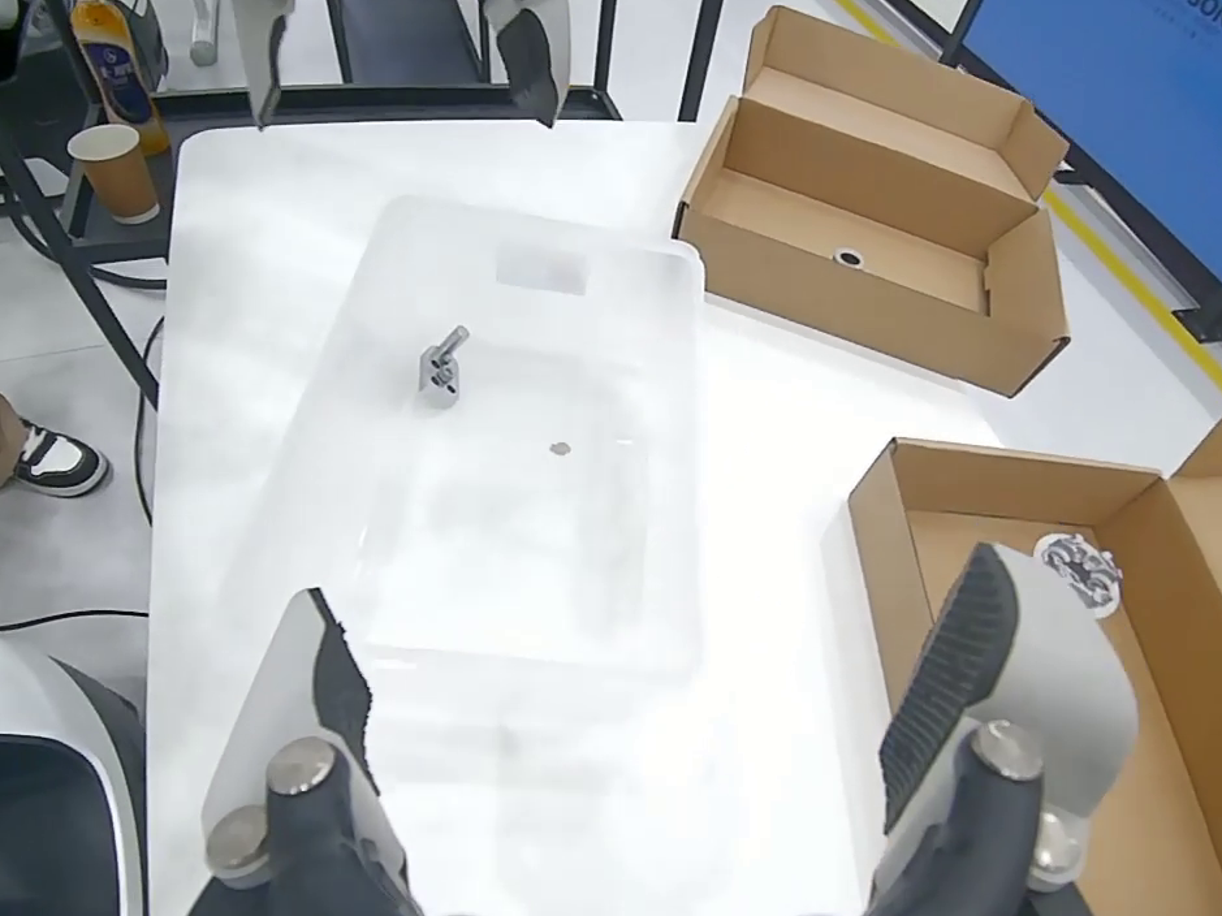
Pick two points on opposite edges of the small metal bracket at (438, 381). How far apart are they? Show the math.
Actual size ≈ 4.9 cm
Endpoints: (434, 406), (446, 337)
Size in pixels = √((446 − 434)² + (406 − 337)²) = 70 px
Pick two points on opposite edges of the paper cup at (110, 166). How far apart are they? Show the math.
Actual size ≈ 12.5 cm
Endpoints: (98, 125), (129, 224)
Size in pixels = √((129 − 98)² + (224 − 125)²) = 104 px
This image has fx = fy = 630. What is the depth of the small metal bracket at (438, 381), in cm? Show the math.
Distance = focal length × actual size / size in pixels = 630 × 4.9 / 70 = 44.1 cm
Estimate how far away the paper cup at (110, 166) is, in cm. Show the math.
Distance = focal length × actual size / size in pixels = 630 × 12.5 / 104 = 75.7 cm
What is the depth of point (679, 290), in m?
0.399
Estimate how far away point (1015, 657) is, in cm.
8.0
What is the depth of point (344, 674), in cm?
9.9
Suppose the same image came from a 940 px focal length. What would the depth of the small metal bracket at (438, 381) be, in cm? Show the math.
Distance = focal length × actual size / size in pixels = 940 × 4.9 / 70 = 65.8 cm
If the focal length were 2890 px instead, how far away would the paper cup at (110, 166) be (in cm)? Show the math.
Distance = focal length × actual size / size in pixels = 2890 × 12.5 / 104 = 347.4 cm
